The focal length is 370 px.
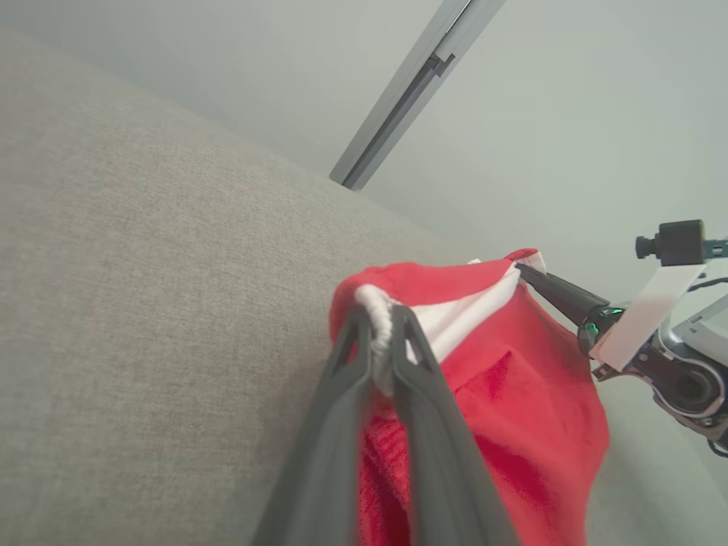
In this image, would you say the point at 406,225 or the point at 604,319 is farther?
the point at 406,225

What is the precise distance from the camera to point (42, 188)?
151mm

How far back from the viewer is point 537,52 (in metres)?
0.561

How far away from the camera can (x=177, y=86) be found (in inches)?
20.30

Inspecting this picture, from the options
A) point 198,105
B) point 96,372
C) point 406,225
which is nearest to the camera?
point 96,372

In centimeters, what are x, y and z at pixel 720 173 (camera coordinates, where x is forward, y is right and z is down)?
(78.4, 82.3, -23.3)

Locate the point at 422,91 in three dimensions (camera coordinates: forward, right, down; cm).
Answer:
(58.0, 9.2, -28.1)

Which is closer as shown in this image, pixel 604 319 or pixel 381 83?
pixel 604 319

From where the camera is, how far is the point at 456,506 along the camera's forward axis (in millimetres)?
53

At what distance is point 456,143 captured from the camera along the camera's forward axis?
648 millimetres

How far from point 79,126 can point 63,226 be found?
0.079 meters

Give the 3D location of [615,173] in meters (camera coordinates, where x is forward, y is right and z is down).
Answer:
(0.741, 0.525, -0.209)

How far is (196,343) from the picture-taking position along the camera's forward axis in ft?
0.464

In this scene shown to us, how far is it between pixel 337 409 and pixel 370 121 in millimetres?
592

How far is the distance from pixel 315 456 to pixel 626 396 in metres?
0.492

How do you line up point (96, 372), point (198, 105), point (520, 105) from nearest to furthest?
point (96, 372) → point (198, 105) → point (520, 105)

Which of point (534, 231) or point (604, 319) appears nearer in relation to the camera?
point (604, 319)

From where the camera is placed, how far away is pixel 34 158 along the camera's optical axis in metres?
0.160

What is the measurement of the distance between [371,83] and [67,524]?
587 mm

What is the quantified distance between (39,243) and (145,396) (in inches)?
2.68

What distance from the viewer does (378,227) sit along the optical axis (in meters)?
0.318

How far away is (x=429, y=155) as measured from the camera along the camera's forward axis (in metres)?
0.658

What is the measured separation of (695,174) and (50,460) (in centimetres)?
110.4
